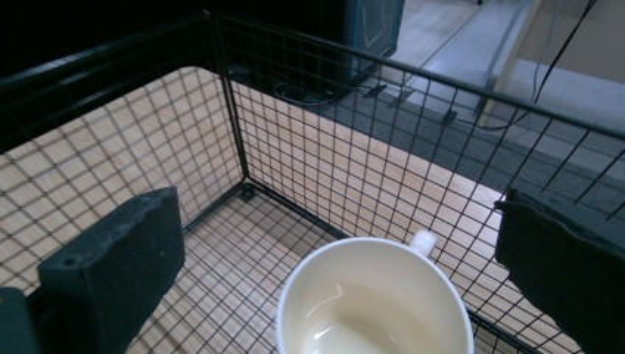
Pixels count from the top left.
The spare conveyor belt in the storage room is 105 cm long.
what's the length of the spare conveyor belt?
The spare conveyor belt is 105 cm long.
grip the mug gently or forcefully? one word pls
Gently
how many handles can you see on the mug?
There is one handle visible on the mug.
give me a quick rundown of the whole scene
A cream mug sits in a black wire mesh basket, with dark gripper fingers on either side of the view. A light wood surface shows through the mesh. Behind it there's a grey floor with some dark cables.
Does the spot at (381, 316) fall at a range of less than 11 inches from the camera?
Yes
